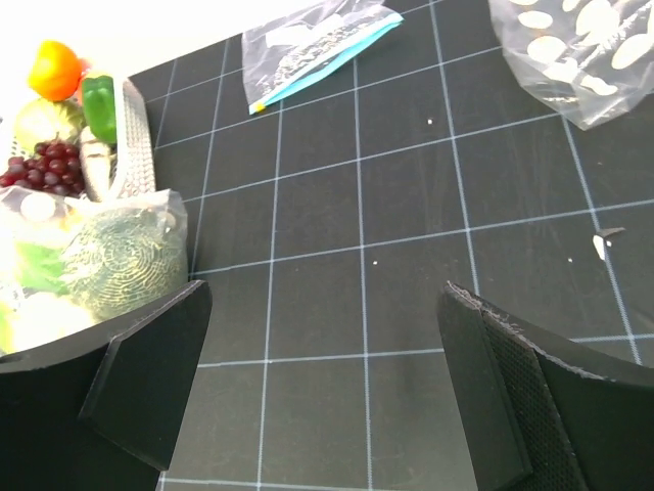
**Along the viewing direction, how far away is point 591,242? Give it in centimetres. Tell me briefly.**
Point 591,242 appears at a camera distance of 33.4 cm.

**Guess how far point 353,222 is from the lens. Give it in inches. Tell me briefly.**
From the lens, point 353,222 is about 16.8 in away.

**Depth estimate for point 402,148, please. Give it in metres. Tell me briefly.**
In this image, the depth of point 402,148 is roughly 0.441 m.

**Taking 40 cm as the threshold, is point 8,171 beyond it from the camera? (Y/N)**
Y

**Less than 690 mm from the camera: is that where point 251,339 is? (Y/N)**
Y

